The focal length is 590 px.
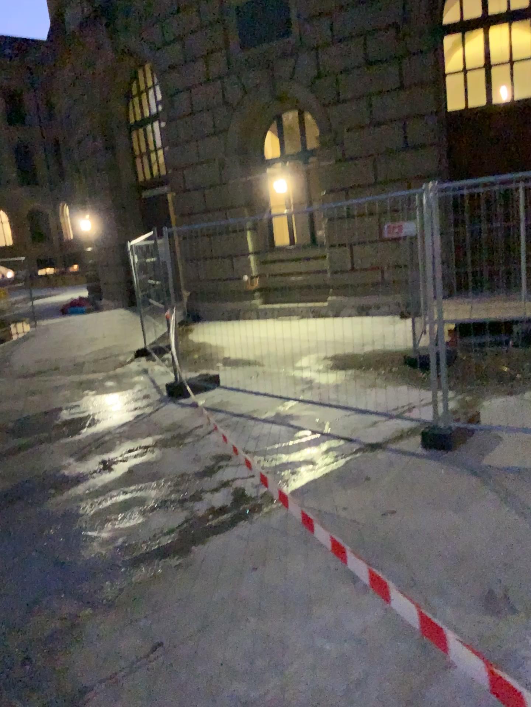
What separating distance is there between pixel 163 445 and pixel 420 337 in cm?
231

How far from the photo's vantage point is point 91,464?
4.71 meters

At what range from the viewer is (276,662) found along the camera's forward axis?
2.34 metres

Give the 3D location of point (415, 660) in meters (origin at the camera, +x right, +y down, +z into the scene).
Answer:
(0.58, 1.21, 2.26)

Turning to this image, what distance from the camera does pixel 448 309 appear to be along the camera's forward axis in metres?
4.34

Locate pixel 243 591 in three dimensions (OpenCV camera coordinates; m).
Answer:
(-0.10, 1.18, 2.83)

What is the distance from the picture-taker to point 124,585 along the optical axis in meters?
2.97

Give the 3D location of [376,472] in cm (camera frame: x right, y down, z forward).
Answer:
(77, 87, 405)

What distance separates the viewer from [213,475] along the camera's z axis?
4293 mm

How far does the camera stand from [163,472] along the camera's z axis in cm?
442

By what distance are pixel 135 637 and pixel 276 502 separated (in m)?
1.40

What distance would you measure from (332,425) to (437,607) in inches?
97.8

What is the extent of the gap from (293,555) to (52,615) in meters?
1.21

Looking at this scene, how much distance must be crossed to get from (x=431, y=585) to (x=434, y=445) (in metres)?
1.75

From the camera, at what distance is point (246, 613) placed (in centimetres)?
266

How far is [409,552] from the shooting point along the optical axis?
3002 millimetres

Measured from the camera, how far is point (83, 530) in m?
3.62

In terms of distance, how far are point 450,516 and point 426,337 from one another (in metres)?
1.62
